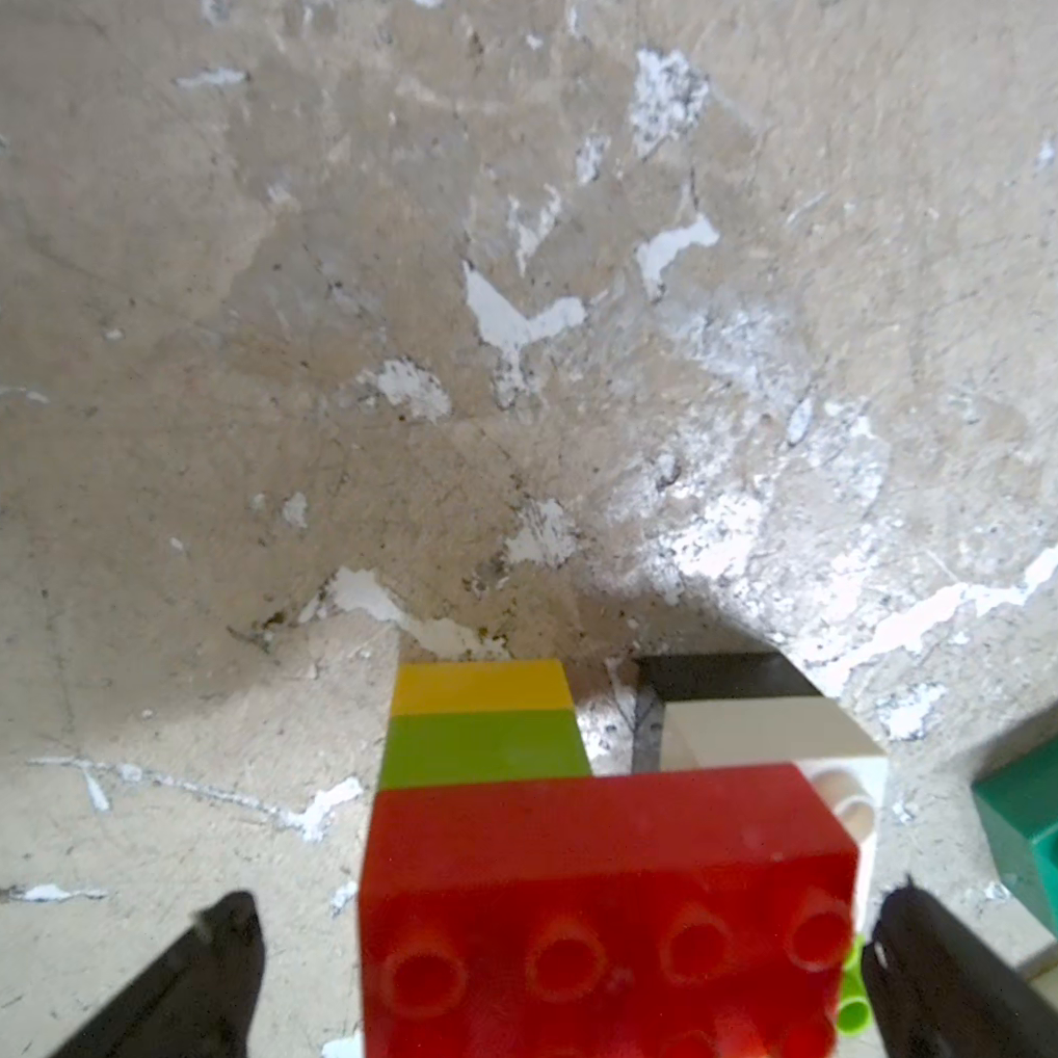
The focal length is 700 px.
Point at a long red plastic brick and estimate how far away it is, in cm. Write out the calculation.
Location: (610, 876)
Edges: (361, 962), (853, 930)
Span in the image = sqrt((853 - 361)^2 + (962 - 930)^2) = 493 px
True span: about 6.0 cm
Depth = focal length * true span / span in the image = 700 * 6.0 / 493 = 8.5 cm
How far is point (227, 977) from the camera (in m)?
0.085
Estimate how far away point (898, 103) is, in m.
0.125
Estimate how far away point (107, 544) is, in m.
0.121
